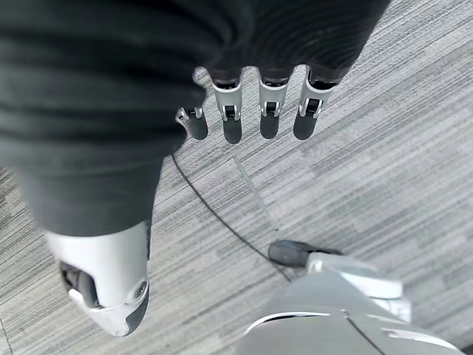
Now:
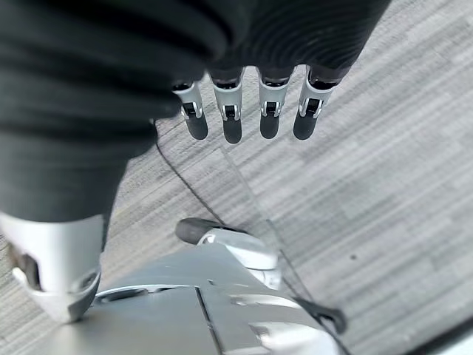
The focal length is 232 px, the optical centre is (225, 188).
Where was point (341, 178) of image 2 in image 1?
[353, 192]
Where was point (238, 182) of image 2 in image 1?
[249, 191]
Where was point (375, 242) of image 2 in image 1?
[385, 257]
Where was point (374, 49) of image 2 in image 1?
[390, 64]
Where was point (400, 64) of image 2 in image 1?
[417, 79]
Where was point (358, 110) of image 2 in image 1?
[371, 124]
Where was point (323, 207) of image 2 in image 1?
[333, 219]
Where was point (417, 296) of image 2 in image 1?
[427, 314]
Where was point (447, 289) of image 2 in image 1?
[459, 308]
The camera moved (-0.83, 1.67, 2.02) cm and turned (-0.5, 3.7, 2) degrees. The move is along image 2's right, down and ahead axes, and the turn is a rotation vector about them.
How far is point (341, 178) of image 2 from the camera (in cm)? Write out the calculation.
In image 1: (353, 192)
Lens distortion: small
Without the rotation = (353, 192) rotated by (0.5, -3.7, -2) degrees = (334, 186)
Parallax in y = 186 - 178 = 8 px, too small to triangulate
Estimated depth ≈ 54.2 cm
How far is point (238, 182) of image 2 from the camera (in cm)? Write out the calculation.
In image 1: (249, 191)
Lens distortion: small
Without the rotation = (249, 191) rotated by (0.5, -3.7, -2) degrees = (234, 188)
Parallax in y = 188 - 182 = 6 px, too small to triangulate
Estimated depth ≈ 56.7 cm
